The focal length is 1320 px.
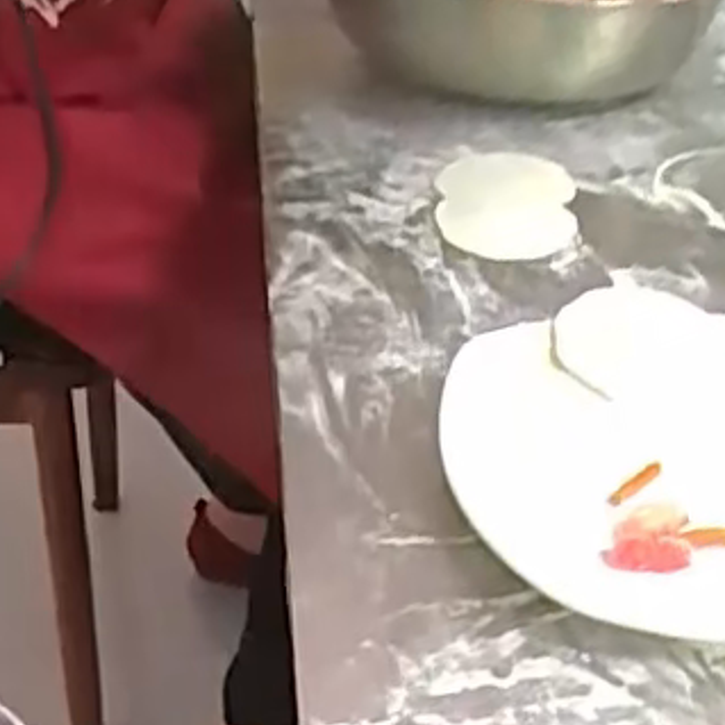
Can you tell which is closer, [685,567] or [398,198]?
[685,567]

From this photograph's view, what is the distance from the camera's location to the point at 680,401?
1.607ft

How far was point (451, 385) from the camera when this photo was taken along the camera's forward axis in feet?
1.661

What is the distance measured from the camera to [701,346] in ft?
1.684

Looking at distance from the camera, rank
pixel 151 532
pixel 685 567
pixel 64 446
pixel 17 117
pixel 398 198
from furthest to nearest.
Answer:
pixel 151 532
pixel 64 446
pixel 17 117
pixel 398 198
pixel 685 567

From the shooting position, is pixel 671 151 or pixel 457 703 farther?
pixel 671 151

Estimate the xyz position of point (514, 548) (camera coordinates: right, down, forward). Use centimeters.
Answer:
(5.1, 6.2, 43.6)

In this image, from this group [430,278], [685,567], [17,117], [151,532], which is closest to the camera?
[685,567]

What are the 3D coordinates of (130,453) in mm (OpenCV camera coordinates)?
(-232, 92, 1331)

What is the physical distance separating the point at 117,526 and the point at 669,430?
100.9cm

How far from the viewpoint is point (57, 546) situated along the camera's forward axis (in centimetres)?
96.1

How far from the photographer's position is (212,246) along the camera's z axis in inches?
31.73

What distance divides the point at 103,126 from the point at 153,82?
46mm

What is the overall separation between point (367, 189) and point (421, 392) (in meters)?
0.185

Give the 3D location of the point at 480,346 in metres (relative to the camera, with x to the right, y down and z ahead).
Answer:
(0.047, -0.006, 0.522)

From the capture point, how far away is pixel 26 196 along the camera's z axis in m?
0.849

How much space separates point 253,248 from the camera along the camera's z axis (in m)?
0.806

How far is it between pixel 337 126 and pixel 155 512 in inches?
28.88

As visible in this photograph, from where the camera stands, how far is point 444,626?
0.416m

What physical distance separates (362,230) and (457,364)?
15.3cm

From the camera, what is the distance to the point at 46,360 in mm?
855

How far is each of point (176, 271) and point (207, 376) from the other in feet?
0.265

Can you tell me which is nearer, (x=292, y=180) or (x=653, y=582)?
(x=653, y=582)
